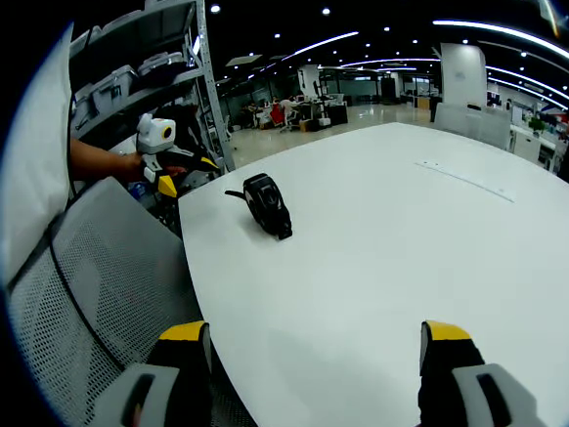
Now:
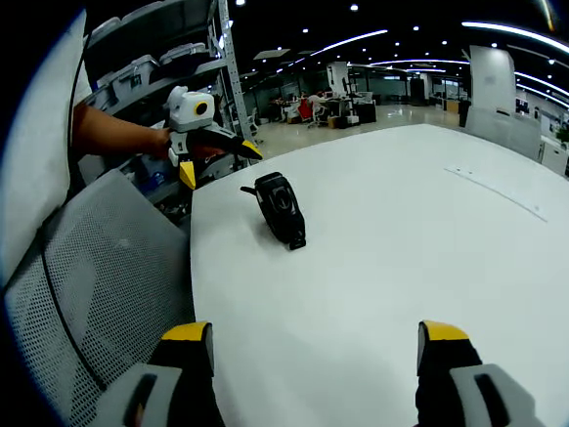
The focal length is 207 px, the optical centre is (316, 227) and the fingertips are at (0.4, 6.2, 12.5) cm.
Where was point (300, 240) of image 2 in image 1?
[287, 230]
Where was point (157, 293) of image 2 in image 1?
[161, 290]
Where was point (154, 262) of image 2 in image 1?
[153, 263]
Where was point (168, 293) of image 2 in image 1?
[170, 290]
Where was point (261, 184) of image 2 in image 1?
[250, 184]
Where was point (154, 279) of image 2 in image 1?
[155, 279]
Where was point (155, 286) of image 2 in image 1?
[156, 285]
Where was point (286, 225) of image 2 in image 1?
[274, 218]
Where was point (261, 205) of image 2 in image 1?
[249, 203]
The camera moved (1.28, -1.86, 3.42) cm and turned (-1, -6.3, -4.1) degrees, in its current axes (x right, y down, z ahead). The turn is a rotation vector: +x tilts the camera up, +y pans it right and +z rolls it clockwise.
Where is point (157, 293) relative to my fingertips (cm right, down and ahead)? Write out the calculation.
Match in image 1: (161, 290)
Lens distortion: large, but it has little effect on this depth
Without the rotation = (161, 290) rotated by (1, 6.3, 4.1) degrees = (191, 272)
Disparity in x = 191 - 157 = 34 px
Pixels from centre = 191 - 316 = -125 px
Depth = (focal length * move right - pixels from centre * move ahead) / disparity = (207 * 1.28 - (-125) * 3.42) / 34 = (264.96 - (-427.5)) / 34 = 692.46 / 34 = 20.4 cm
Right of the camera ~ -21.0 cm
Down from the camera ~ 8.7 cm
From the fingertips = (right, down, depth) - fingertips = (-21.0, 8.7, 20.4) - (0.4, 6.2, 12.5) = (-21.4, 2.5, 7.9) cm
Between the fingers? no
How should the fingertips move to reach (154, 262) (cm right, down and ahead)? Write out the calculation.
Match in image 1: (153, 263)
Lens distortion: large, but it has little effect on this depth
Without the rotation = (153, 263) rotated by (1, 6.3, 4.1) degrees = (186, 247)
Disparity in x = 186 - 154 = 32 px
Pixels from centre = 186 - 316 = -130 px
Depth = (focal length * move right - pixels from centre * move ahead) / disparity = (207 * 1.28 - (-130) * 3.42) / 32 = (264.96 - (-444.6)) / 32 = 709.56 / 32 = 22.2 cm
Right of the camera ~ -22.7 cm
Down from the camera ~ 4.8 cm
From the fingertips = (right, down, depth) - fingertips = (-22.7, 4.8, 22.2) - (0.4, 6.2, 12.5) = (-23.1, -1.4, 9.7) cm
Between the fingers? no
